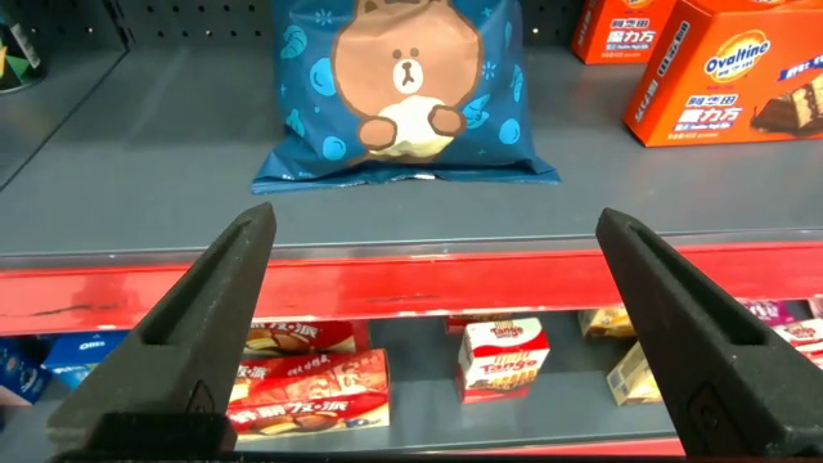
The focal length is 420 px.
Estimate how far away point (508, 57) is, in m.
0.259
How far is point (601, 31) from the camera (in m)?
0.410
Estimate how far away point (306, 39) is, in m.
0.239
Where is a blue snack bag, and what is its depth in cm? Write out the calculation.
Pixel: (404, 98)
Endpoints: (278, 96), (525, 87)
Span in pixels = √((525 − 278)² + (96 − 87)²) = 247 px
Physical span ≈ 15.8 cm
Distance from the camera = focal length × physical span / span in pixels = 420 × 15.8 / 247 = 26.9 cm
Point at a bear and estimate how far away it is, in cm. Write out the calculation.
Pixel: (406, 53)
Endpoints: (334, 81), (479, 81)
Span in pixels = 479 − 334 = 145 px
Physical span ≈ 8.5 cm
Distance from the camera = focal length × physical span / span in pixels = 420 × 8.5 / 145 = 24.6 cm
